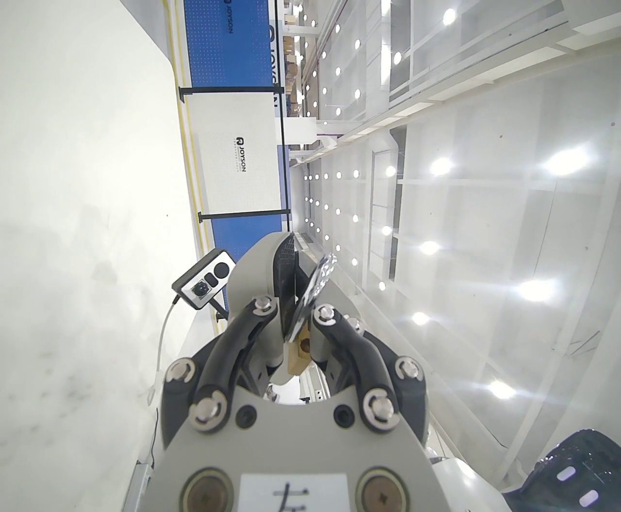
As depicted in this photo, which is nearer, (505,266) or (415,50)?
(505,266)

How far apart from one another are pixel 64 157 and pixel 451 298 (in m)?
5.530

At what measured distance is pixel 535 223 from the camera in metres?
3.358

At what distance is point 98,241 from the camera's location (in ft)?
0.819

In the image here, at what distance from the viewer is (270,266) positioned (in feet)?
0.325

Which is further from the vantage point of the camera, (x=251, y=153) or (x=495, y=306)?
(x=495, y=306)

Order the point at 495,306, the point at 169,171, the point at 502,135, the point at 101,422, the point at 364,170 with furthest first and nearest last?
the point at 364,170 > the point at 495,306 > the point at 502,135 > the point at 169,171 > the point at 101,422

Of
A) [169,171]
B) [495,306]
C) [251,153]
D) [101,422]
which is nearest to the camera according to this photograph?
[101,422]

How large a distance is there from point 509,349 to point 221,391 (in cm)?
547.2

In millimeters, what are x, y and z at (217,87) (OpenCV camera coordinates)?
(-936, -1878, 2486)

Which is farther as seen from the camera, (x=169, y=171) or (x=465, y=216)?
(x=465, y=216)

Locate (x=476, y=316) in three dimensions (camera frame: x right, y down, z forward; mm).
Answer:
(3290, 1142, 4228)

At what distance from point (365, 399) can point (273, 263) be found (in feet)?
0.196

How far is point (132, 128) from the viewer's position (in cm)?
32.2

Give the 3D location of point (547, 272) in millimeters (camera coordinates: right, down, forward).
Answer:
(3769, 255, 3313)

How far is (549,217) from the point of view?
3199mm

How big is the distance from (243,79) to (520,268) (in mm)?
4867

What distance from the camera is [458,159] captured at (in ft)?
13.601

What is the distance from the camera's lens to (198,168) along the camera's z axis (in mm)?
2763

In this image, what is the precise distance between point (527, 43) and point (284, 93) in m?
3.384

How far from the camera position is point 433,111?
4411 millimetres

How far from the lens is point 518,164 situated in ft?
11.149

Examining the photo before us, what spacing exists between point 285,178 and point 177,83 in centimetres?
155.6
